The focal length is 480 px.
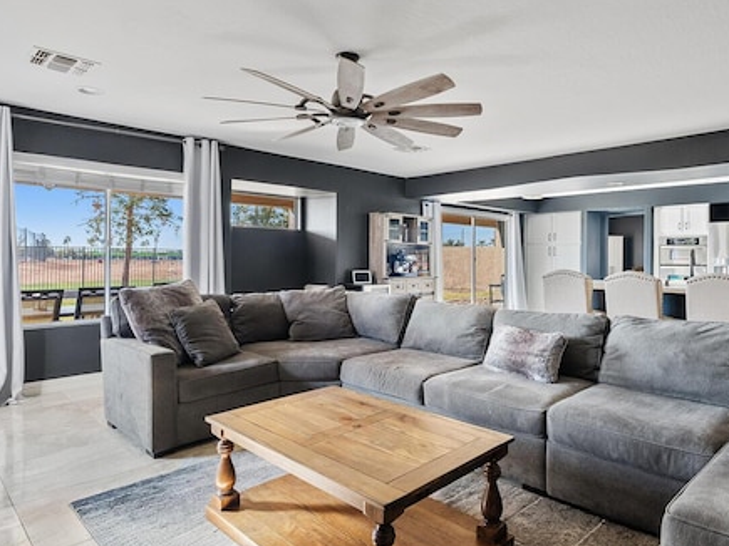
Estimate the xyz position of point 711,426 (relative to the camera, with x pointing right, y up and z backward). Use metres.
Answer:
(1.51, -0.67, -1.97)

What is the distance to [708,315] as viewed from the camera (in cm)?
373

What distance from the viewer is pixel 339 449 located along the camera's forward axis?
6.49 ft

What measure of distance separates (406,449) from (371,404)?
61 centimetres

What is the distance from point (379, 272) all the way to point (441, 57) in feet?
14.0

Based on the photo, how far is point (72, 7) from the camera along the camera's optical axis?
2530 mm

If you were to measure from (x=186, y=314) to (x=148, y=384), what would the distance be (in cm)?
63

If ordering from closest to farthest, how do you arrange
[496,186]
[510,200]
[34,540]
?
[34,540] < [496,186] < [510,200]

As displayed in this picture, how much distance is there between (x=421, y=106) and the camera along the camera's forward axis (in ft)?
9.19

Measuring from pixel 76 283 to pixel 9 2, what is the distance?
3141mm

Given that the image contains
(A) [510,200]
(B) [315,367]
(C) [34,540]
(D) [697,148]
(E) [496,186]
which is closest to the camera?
(C) [34,540]

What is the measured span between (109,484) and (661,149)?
5.33 metres

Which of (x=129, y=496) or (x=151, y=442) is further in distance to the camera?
(x=151, y=442)

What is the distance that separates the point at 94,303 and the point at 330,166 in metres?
3.15

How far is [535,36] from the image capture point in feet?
8.32

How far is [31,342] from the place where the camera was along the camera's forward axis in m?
4.73

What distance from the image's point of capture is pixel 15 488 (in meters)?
2.75

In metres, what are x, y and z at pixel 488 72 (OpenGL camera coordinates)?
(0.83, 1.33, -3.09)

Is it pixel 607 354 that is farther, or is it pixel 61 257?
pixel 61 257

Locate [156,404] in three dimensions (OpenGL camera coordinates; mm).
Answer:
(-1212, -776, -3077)

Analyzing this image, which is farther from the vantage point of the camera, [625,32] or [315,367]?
[315,367]

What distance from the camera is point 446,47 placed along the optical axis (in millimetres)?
2735

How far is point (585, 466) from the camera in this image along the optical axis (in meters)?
2.21
